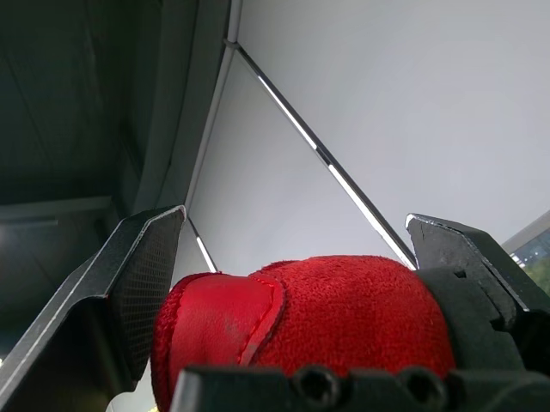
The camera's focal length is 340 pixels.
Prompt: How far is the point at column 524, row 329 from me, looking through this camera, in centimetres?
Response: around 6 centimeters

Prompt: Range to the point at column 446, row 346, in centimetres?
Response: around 6 centimeters

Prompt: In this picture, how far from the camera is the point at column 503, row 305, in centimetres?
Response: around 6 centimeters

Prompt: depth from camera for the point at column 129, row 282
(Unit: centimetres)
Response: around 7 centimeters

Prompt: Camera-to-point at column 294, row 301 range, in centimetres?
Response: around 6 centimeters

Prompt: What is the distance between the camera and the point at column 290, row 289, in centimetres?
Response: around 7 centimeters

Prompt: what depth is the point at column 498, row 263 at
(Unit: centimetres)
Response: around 7 centimeters

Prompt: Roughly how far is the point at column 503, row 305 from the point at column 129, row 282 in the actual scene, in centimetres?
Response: around 7 centimeters

